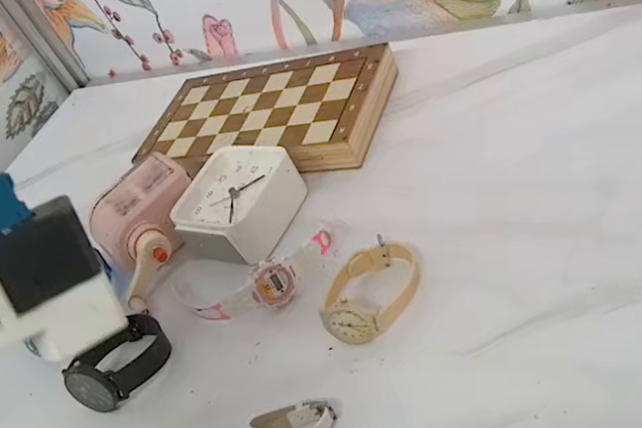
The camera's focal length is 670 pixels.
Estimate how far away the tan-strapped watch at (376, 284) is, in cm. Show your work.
Real size ~ 7.8 cm
Edges: (335, 336), (407, 246)
Size in the image = sqrt((407 - 335)**2 + (336 - 246)**2) = 115 px
Distance = focal length * real size / size in the image = 670 * 7.8 / 115 = 45.4 cm
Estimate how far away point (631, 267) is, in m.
0.375
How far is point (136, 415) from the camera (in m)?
0.464
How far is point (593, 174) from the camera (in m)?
0.428
